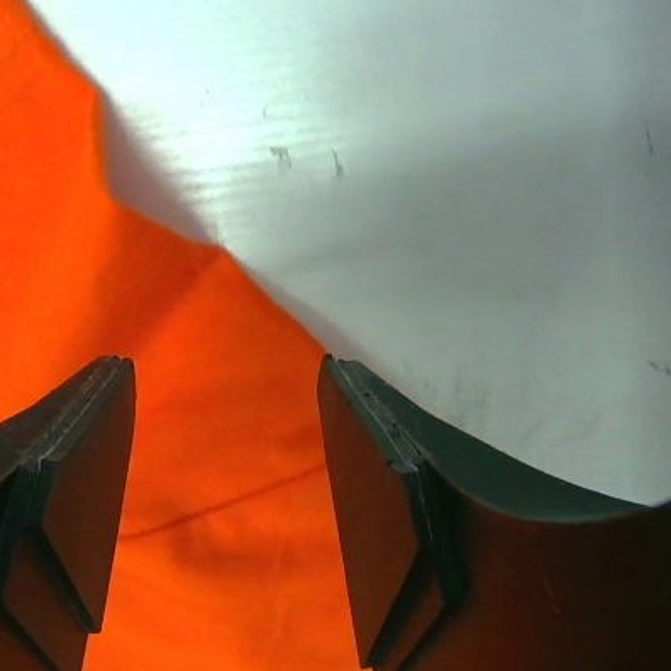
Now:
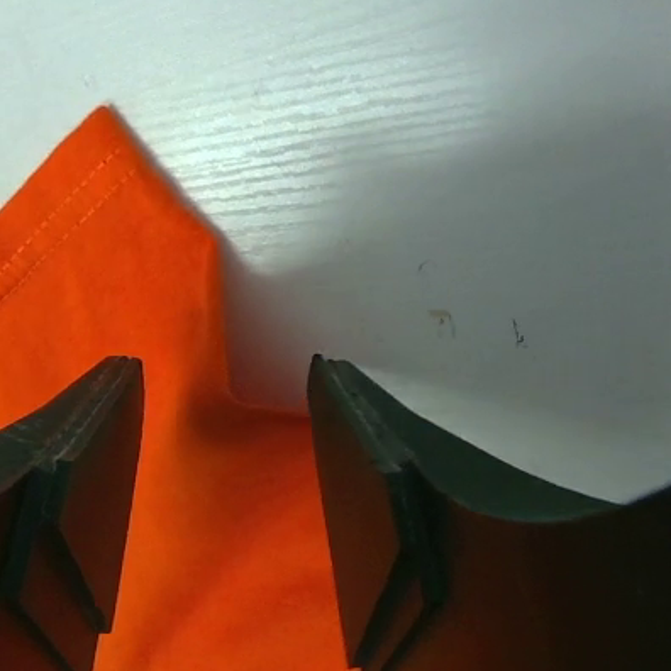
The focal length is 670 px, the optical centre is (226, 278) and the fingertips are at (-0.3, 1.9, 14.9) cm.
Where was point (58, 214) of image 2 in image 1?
out of view
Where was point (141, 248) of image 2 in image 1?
[32, 102]
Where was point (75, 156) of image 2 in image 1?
out of view
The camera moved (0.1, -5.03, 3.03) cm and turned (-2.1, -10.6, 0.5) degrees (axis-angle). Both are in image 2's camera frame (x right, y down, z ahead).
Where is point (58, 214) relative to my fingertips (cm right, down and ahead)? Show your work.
Match in image 1: out of view, so can't triangulate
Depth by eye: about 17.2 cm
Right of the camera = (x - centre x) * depth / focal length = (58 - 226) * 17.2 / 670 = -4.3 cm
Down from the camera = (y - centre y) * depth / focal length = (214 - 278) * 17.2 / 670 = -1.6 cm
From the fingertips = (right, down, depth) - fingertips = (-4.3, -1.6, 17.2) - (-0.3, 1.9, 14.9) = (-4.0, -3.5, 2.3) cm
Between the fingers? no
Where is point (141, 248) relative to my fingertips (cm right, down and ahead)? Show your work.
Match in image 1: (32, 102)
Lens distortion: small
Without the rotation = (32, 102) rotated by (2.1, 10.6, -0.5) degrees = (158, 83)
Disparity in y = 83 - 248 = -165 px
Pixels from centre = 83 - 278 = -195 px
Depth = (focal length * move down - pixels from centre * move ahead) / disparity = (670 * (-5.03) - (-195) * 3.03) / (-165) = (-3370.1 - (-590.85)) / (-165) = -2779.25 / (-165) = 16.8 cm
Right of the camera = (x - centre x) * depth / focal length = (141 - 226) * 16.8 / 670 = -2.1 cm
Down from the camera = (y - centre y) * depth / focal length = (248 - 278) * 16.8 / 670 = -0.8 cm
From the fingertips = (right, down, depth) - fingertips = (-2.1, -0.8, 16.8) - (-0.3, 1.9, 14.9) = (-1.8, -2.7, 1.9) cm
Between the fingers? no
